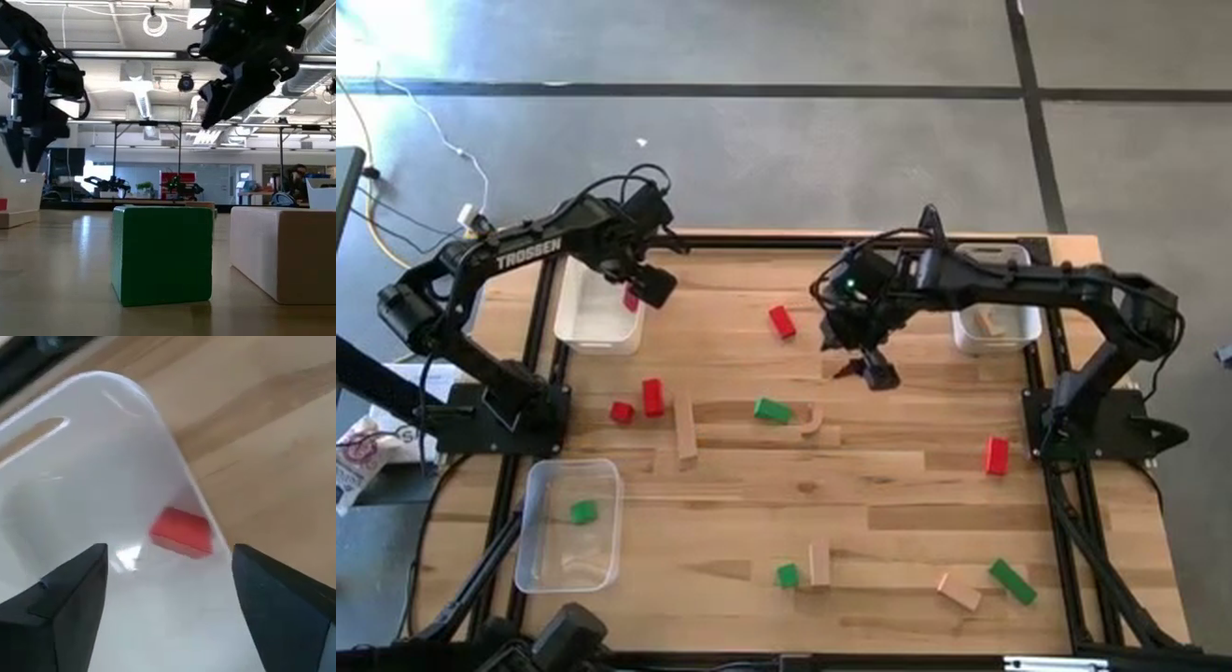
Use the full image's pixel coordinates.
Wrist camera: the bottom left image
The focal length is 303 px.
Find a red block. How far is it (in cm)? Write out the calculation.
Location: (180, 531)
Opposite edges: (154, 522), (211, 541)
Span in pixels = sqrt((211 - 154)^2 + (541 - 522)^2) = 60 px
Actual span: about 3.4 cm
Depth = focal length * actual span / span in pixels = 303 * 3.4 / 60 = 17.2 cm
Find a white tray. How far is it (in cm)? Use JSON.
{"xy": [15, 504], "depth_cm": 21.5}
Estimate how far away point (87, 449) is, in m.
0.197
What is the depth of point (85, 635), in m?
0.079
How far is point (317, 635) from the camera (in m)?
0.063
